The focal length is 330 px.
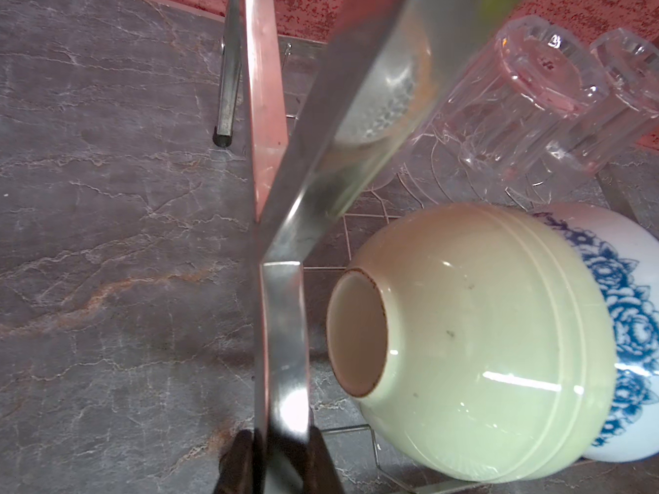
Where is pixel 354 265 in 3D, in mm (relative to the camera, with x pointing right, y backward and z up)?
(9, -144, -7)

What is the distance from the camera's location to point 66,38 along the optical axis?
252 mm

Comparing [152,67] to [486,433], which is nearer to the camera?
[486,433]

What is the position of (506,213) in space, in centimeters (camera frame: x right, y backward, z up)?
(6.8, -14.4, 1.2)

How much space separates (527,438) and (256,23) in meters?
0.16

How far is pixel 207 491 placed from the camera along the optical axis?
7.14 inches

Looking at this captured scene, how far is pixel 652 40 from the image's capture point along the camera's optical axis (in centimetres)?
42.4

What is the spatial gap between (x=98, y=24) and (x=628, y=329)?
15.52 inches

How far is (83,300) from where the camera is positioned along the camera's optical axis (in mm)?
189

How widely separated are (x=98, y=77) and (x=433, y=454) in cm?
32.8

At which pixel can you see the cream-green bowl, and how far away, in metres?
(473, 347), 0.116 metres

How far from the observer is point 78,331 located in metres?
0.18

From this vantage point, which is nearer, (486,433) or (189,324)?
(486,433)

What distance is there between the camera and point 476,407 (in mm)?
115

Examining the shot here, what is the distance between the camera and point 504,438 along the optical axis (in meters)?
0.12

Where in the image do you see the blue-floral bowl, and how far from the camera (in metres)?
(652, 332), 0.134 metres

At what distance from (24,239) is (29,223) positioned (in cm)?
1.1

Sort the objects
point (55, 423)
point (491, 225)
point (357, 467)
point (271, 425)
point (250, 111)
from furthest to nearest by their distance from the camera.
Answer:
1. point (357, 467)
2. point (55, 423)
3. point (491, 225)
4. point (250, 111)
5. point (271, 425)

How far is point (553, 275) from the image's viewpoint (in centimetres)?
12.5
